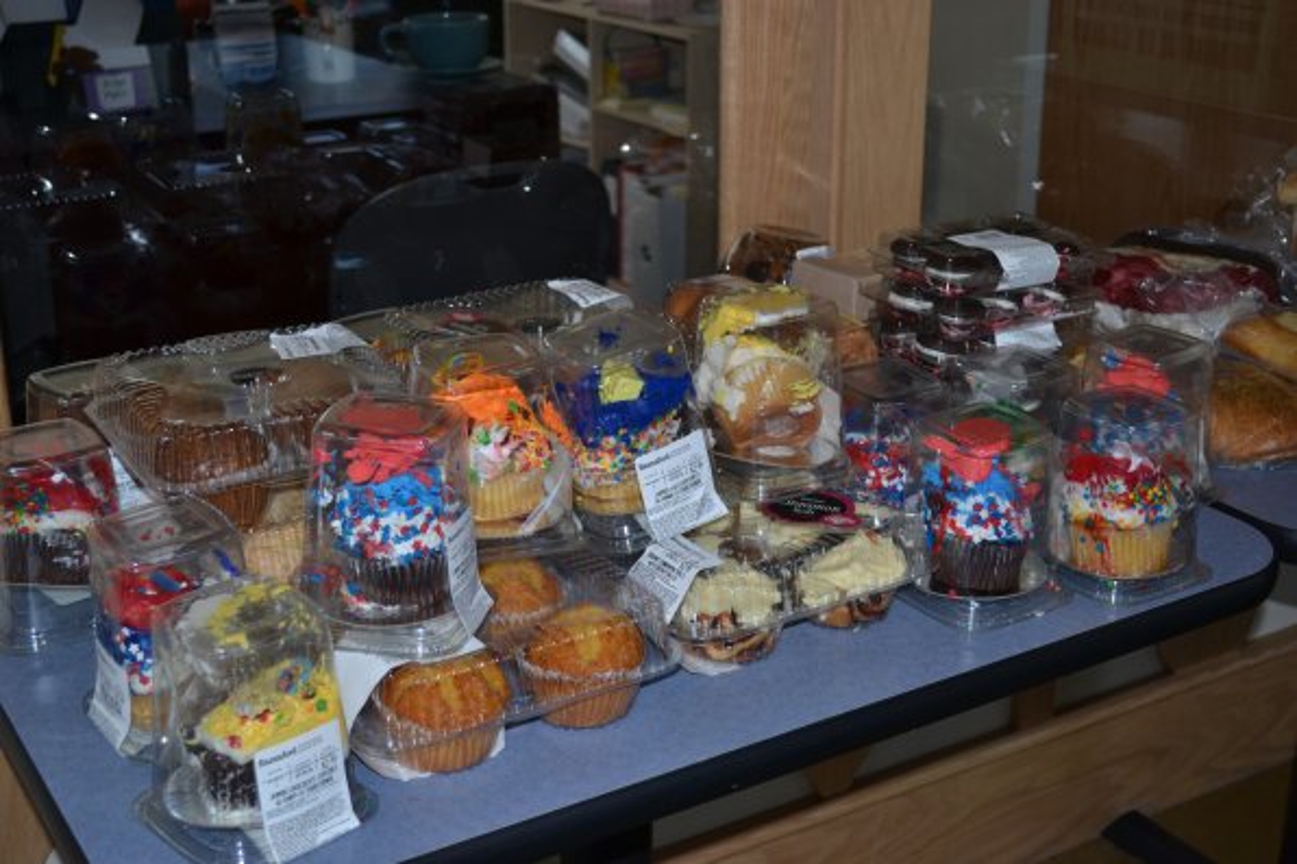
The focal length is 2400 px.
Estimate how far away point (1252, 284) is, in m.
1.727
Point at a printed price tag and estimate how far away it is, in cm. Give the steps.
Location: (303, 793)
Opposite edges: (294, 856), (316, 727)
Apparent size = √((316 − 294)² + (856 − 727)²) = 131 px
True size ≈ 6.3 cm
Depth = focal length × true size ÷ apparent size = 2400 × 6.3 ÷ 131 = 115.4 cm
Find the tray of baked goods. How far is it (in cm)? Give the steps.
Location: (521, 667)
Opposite edges: (355, 749), (651, 597)
Apparent size = √((651 − 355)² + (749 − 597)²) = 333 px
True size ≈ 17.7 cm
Depth = focal length × true size ÷ apparent size = 2400 × 17.7 ÷ 333 = 127.6 cm
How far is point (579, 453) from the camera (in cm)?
138.9
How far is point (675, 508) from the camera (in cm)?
137.5
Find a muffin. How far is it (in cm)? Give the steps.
Location: (445, 710)
Opposite edges: (392, 738), (505, 682)
Apparent size = √((505 − 392)² + (738 − 682)²) = 126 px
True size ≈ 6.5 cm
Depth = focal length × true size ÷ apparent size = 2400 × 6.5 ÷ 126 = 123.8 cm
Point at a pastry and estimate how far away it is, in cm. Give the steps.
Location: (1121, 486)
Opposite edges: (1117, 577), (1128, 390)
Apparent size = √((1128 − 1117)² + (577 − 390)²) = 187 px
True size ≈ 11.0 cm
Depth = focal length × true size ÷ apparent size = 2400 × 11.0 ÷ 187 = 141.2 cm
